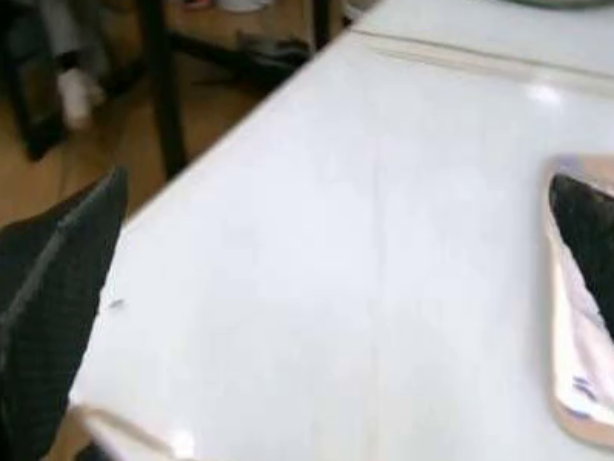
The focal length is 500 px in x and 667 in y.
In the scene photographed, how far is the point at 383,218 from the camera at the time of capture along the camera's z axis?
1.128ft

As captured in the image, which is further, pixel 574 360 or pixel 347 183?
pixel 347 183

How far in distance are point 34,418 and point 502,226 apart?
0.307 meters

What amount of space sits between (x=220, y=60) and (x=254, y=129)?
1.693 meters

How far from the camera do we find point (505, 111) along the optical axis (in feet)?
1.372

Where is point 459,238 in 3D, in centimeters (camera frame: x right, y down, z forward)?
(9.9, 0.4, 32.9)

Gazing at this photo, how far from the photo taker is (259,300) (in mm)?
304

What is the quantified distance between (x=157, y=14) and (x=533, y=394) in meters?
1.033

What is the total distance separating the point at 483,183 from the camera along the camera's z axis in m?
0.362

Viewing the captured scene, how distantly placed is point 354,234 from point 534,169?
0.143 metres

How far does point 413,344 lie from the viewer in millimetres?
280

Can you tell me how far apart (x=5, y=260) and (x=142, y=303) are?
0.750 feet

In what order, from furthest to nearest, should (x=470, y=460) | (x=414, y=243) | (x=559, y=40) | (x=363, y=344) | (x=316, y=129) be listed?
(x=559, y=40)
(x=316, y=129)
(x=414, y=243)
(x=363, y=344)
(x=470, y=460)

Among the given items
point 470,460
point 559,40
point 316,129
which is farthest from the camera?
point 559,40

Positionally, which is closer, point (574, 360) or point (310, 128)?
point (574, 360)

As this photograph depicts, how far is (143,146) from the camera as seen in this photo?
1.866 m

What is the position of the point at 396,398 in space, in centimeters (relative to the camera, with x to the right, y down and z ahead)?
(4.5, 6.3, 26.0)

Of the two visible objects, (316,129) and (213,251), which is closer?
(213,251)

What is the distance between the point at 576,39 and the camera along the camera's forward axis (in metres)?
0.493

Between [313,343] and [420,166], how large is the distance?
0.151 meters

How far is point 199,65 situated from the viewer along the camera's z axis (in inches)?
88.41

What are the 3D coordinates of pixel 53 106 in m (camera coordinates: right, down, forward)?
(-0.976, -0.356, 1.845)

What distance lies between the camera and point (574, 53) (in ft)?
1.557
